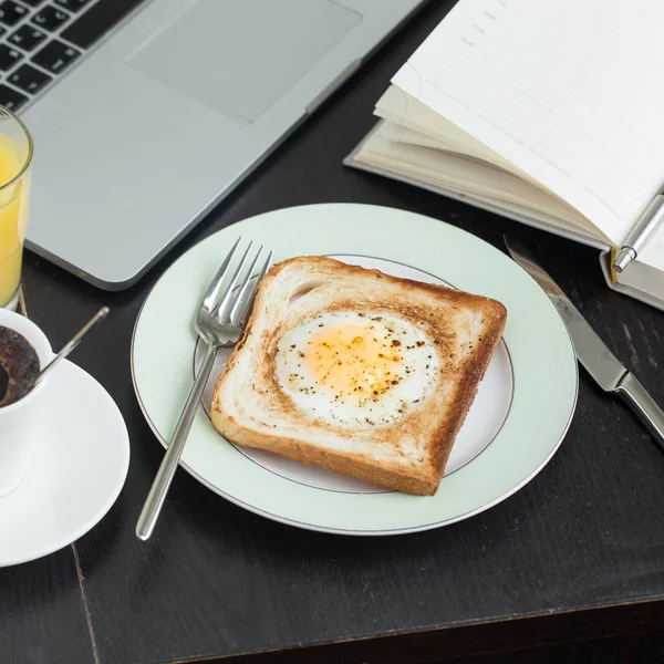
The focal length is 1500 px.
To grasp the toast slice, the gripper must open about four inches.
Physically, the fried egg is about three inches in length.
Looking through the camera, the toast slice is about twenty-nine inches away.
From the viewpoint of this photo, the fork is thirty inches away.
